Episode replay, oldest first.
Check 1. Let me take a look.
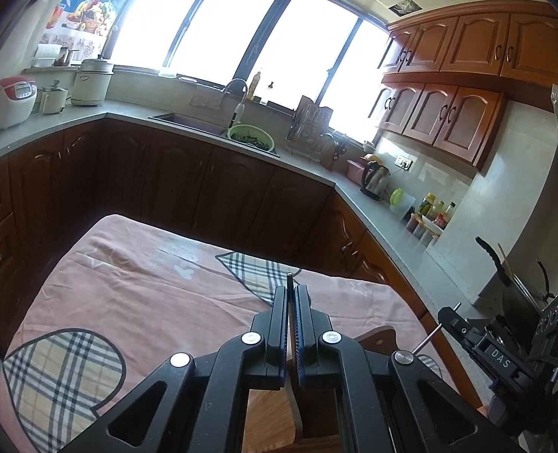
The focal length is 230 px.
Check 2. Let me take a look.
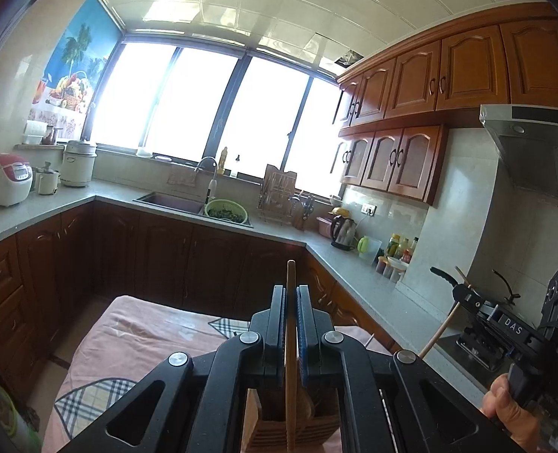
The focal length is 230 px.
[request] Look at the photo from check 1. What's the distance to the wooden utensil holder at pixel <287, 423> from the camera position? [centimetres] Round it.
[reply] That's 12 cm.
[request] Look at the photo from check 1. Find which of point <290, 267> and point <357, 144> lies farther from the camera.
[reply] Looks like point <357, 144>.
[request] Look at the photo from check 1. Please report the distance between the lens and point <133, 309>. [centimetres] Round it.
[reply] 26 cm, roughly.
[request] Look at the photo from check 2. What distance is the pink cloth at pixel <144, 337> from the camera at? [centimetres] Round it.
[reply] Roughly 41 cm.
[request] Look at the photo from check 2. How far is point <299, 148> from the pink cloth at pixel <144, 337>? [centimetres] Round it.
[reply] My estimate is 202 cm.
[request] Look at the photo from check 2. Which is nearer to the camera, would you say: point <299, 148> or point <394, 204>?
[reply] It's point <394, 204>.
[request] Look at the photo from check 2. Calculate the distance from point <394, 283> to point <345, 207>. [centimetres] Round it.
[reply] roughly 118 cm
